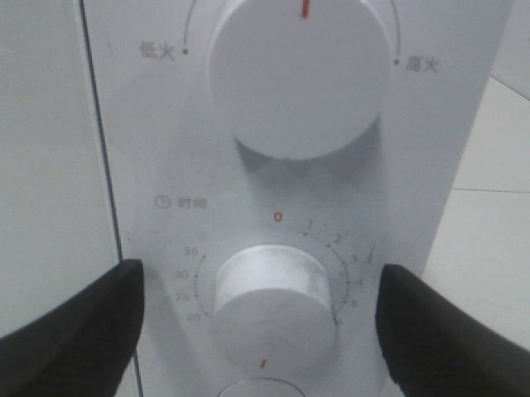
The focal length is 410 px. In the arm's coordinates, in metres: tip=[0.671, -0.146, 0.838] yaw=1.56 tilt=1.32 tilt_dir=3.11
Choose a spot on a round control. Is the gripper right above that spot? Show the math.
Round control: pixel (299, 72)
Going straight down, the gripper lands at: (265, 290)
Offset right in the image ≈ 0.000 m
Offset up in the image ≈ -0.002 m
Image right, in the arm's axes = (cos(yaw), sin(yaw)) = (cos(1.56), sin(1.56)) = (0.011, 1.000)
Image up, in the arm's axes = (-sin(yaw), cos(yaw)) = (-1.000, 0.011)
Move = offset right × image right + offset up × image up = 0.000 × (0.011, 1.000) + (-0.002) × (-1.000, 0.011) = (0.002, 0.000) m
New position = tip + move = (0.671, -0.146) + (0.002, 0.000) = (0.673, -0.146) m
Distance to move = √(0.002² + 0.000²) = 0.002 m
Lined up (within 0.02 m)? 0.002 < 0.02, so yes
